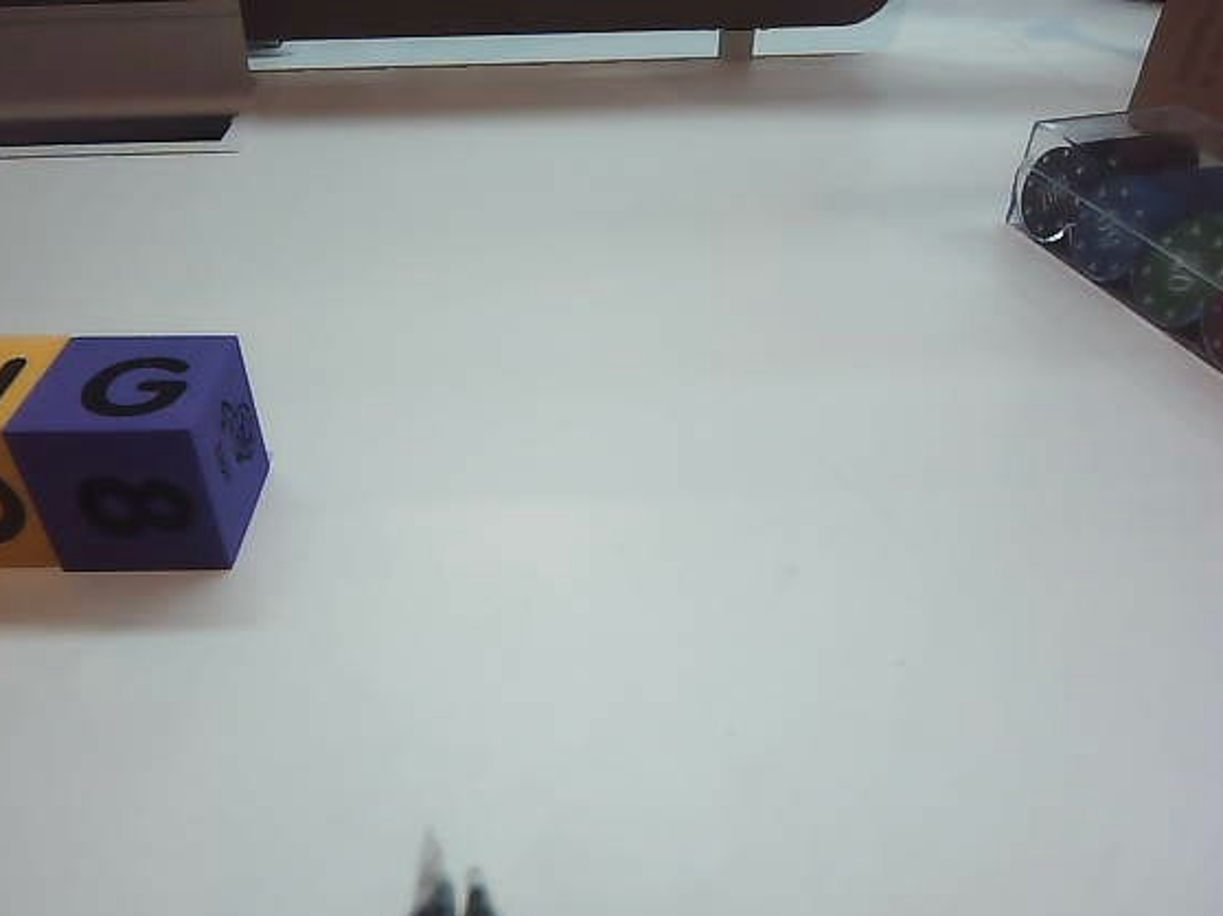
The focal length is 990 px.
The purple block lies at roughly 10.5 in from the camera.
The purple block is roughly 2.9 in across.
